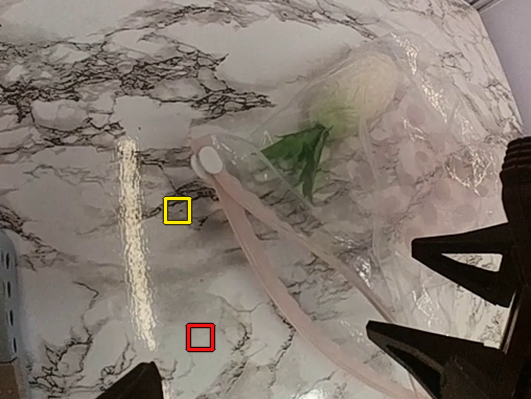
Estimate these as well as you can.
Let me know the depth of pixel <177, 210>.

about 227 mm

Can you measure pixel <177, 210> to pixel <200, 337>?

about 83 mm

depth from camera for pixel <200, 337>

about 212 mm

